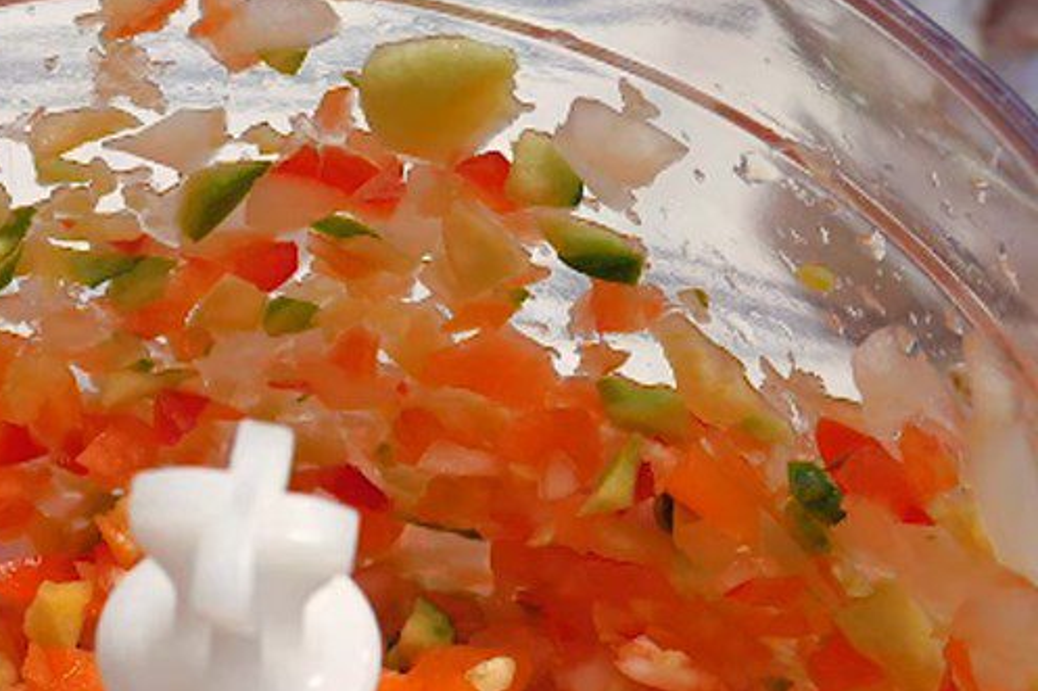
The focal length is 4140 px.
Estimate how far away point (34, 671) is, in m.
0.377
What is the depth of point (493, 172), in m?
0.376
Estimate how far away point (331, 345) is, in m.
0.387
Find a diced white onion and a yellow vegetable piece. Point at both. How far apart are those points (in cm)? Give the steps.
Diced white onion: pixel (617, 147), depth ≈ 37.3 cm
Yellow vegetable piece: pixel (437, 94), depth ≈ 37.2 cm
Offset in the image plane ≈ 1.7 cm
Depth offset = 37.3 - 37.2 = 0.1 cm
Total distance = √(offset in the image plane² + depth offset²) = √(1.7² + 0.1²) = 1.7 cm
